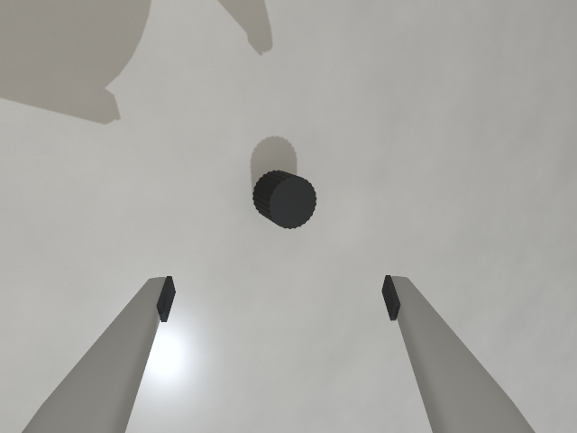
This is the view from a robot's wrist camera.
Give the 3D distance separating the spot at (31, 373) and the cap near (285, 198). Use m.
0.160 m.
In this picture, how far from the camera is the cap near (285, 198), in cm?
19.9 cm.
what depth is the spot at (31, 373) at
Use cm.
18.4 cm.
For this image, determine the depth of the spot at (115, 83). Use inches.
6.6 in.
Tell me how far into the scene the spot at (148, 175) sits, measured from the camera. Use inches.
7.3 in.
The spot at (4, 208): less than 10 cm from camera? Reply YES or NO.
NO.
